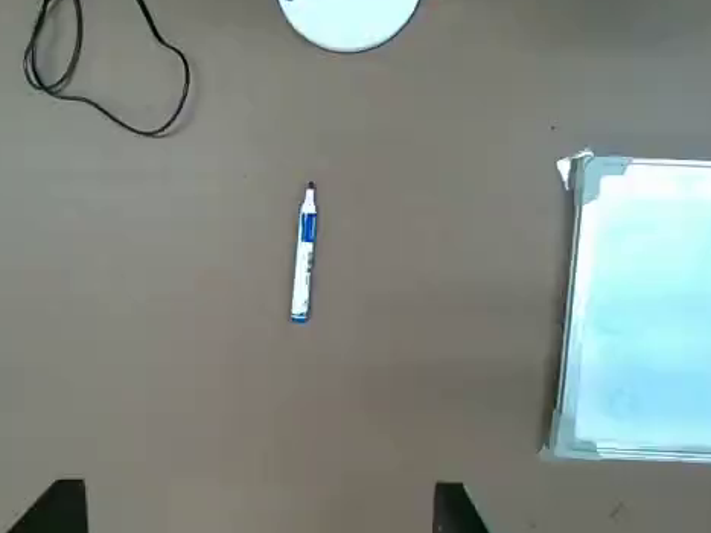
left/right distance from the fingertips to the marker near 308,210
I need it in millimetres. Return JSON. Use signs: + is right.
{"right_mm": 14}
